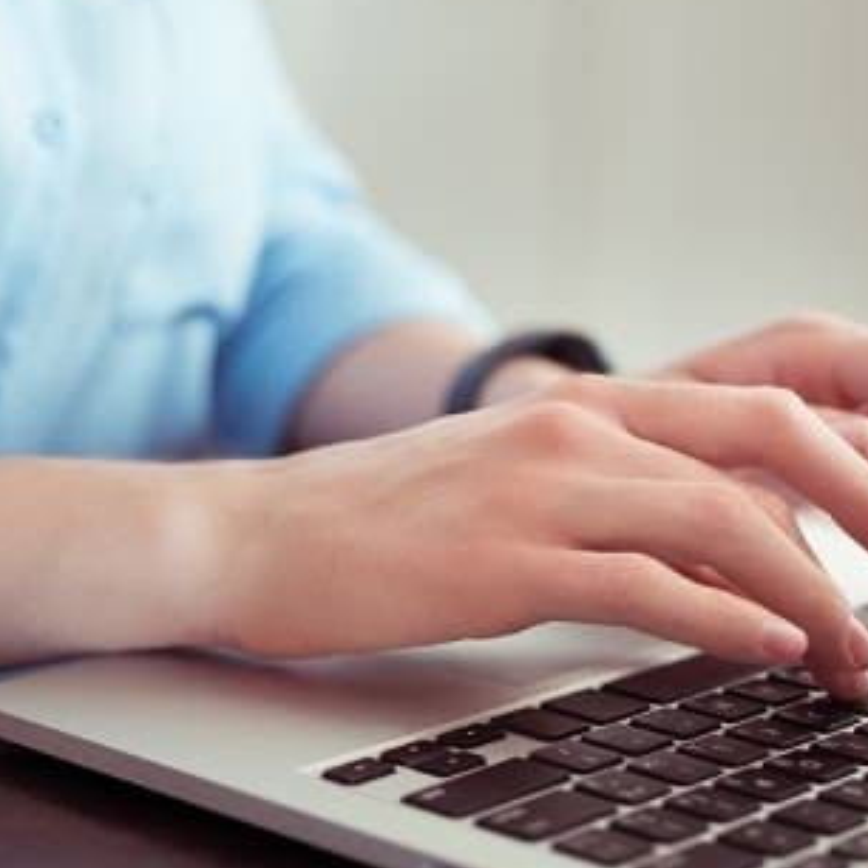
Q: For my depth test, please say which of the black watch and the laptop keyboard is the farther object.
1: the laptop keyboard 2: the black watch
A: 2
